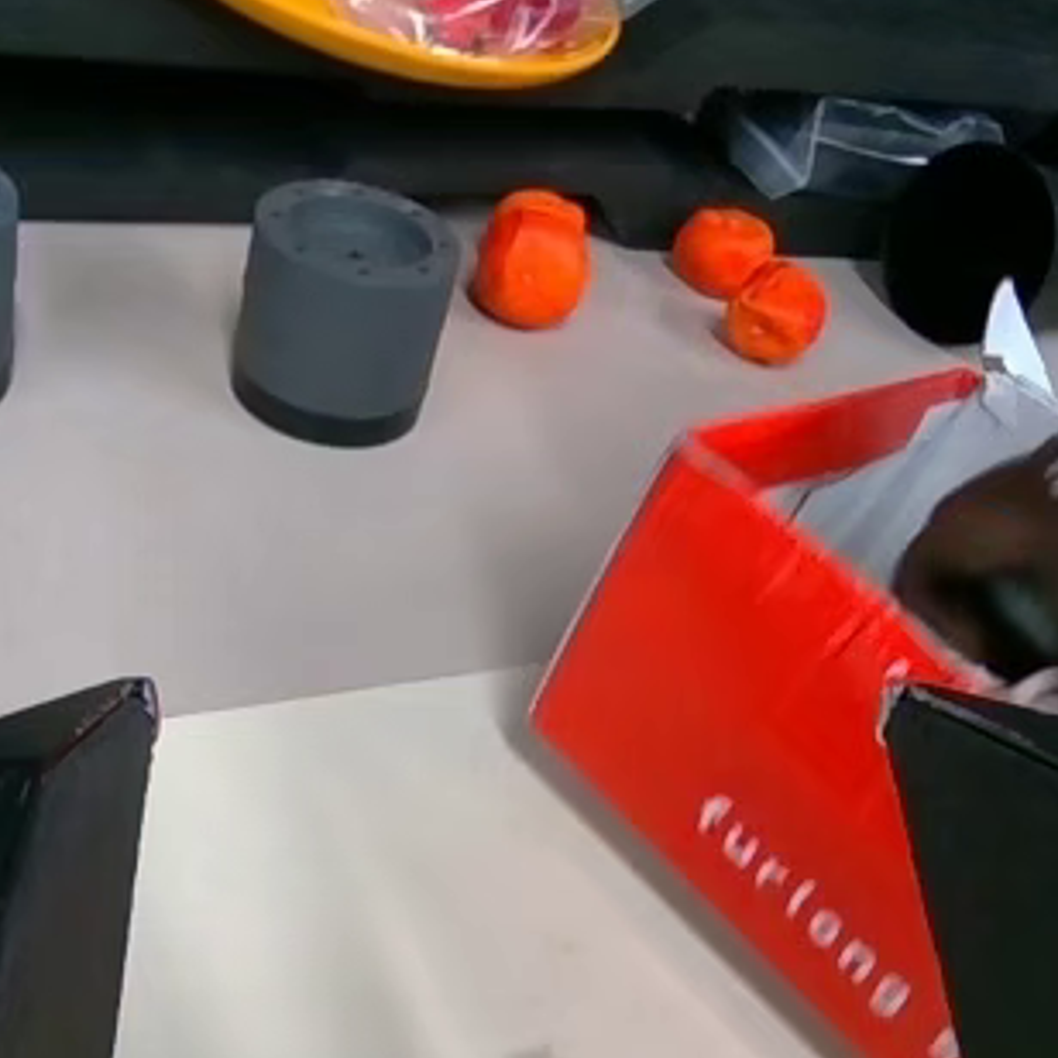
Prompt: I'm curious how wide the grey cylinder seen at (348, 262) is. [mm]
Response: 59 millimeters

